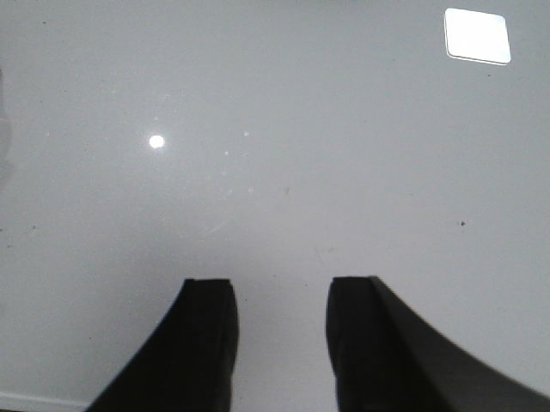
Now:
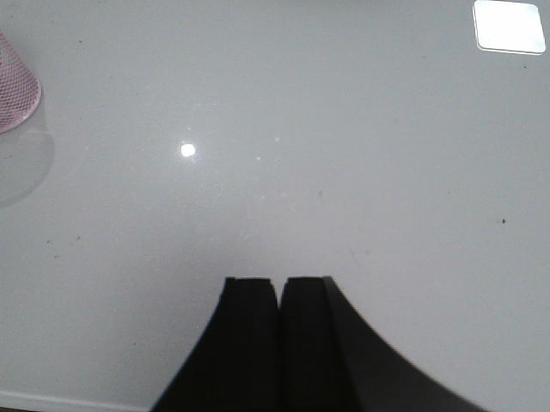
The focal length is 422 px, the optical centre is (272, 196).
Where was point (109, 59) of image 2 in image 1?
[75, 43]
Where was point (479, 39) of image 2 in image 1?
[448, 46]
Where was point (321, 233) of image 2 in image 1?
[287, 231]
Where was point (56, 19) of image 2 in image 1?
out of view
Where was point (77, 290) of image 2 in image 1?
[30, 282]
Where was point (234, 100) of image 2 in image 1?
[204, 93]
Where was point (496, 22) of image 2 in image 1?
[464, 30]
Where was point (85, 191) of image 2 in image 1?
[43, 179]
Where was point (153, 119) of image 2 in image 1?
[119, 107]
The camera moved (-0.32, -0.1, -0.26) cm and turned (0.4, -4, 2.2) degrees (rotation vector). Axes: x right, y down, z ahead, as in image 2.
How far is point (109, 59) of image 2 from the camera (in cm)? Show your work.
In image 1: (75, 43)
Lens distortion: small
Corrected for the turn = (75, 43) rotated by (-0.4, 4, -2.2) degrees = (105, 58)
Parallax in x = 105 − 109 = -4 px, too small to triangulate
Estimated depth ≈ 42.4 cm
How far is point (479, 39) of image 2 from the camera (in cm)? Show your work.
In image 1: (448, 46)
Lens distortion: small
Corrected for the turn = (448, 46) rotated by (-0.4, 4, -2.2) degrees = (477, 37)
Parallax in x = 477 − 479 = -2 px, too small to triangulate
Estimated depth ≈ 43.5 cm
